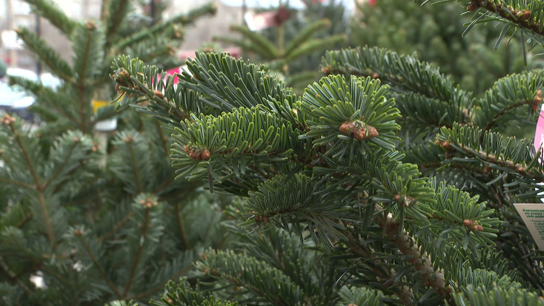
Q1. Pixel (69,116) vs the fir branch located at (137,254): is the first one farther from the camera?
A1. Yep.

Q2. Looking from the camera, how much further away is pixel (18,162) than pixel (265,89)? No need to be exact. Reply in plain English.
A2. The camera's distance to pixel (18,162) is greater than its distance to pixel (265,89) by 0.5 m.

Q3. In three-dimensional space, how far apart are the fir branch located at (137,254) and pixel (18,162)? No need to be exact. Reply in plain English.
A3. In the real scene, the fir branch located at (137,254) and pixel (18,162) are separated by 0.3 m, point to point.

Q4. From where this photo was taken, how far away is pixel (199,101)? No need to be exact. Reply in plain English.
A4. The camera is separated from pixel (199,101) by 0.8 m.

